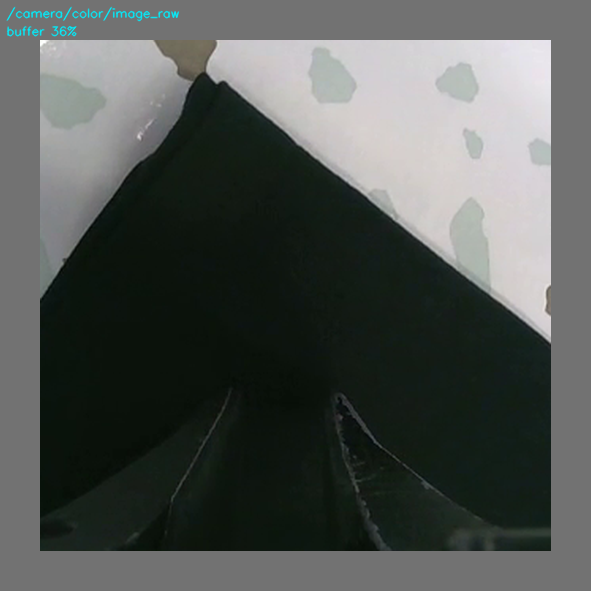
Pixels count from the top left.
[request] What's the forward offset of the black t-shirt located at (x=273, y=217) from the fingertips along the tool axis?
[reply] approximately 0.03 metres
